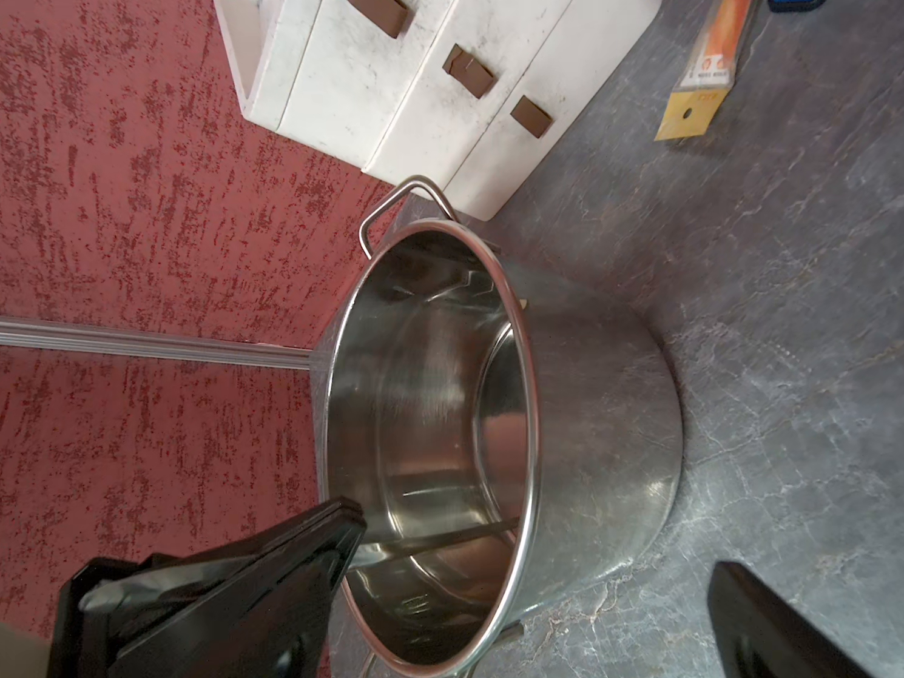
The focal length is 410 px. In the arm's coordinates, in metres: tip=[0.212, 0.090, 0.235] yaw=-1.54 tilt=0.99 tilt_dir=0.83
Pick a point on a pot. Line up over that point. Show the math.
Pot: at (502, 395)
Spot straight below the gripper: (793, 491)
Error right in the image ~ -0.243 m
Error up in the image ~ 0.066 m
Image right, in the arm's axes = (cos(yaw), sin(yaw)) = (cos(-1.54), sin(-1.54)) = (0.031, -1.000)
Image up, in the arm's axes = (-sin(yaw), cos(yaw)) = (1.000, 0.031)
Move = error right * image right + error up * image up = -0.243 * (0.031, -1.000) + 0.066 * (1.000, 0.031) = (0.058, 0.245) m
New position = tip + move = (0.212, 0.090) + (0.058, 0.245) = (0.270, 0.335) m
Length of the move = sqrt(0.058**2 + 0.245**2) = 0.252 m
Lined up before moving (within 0.02 m)? 0.252 >= 0.02, so no
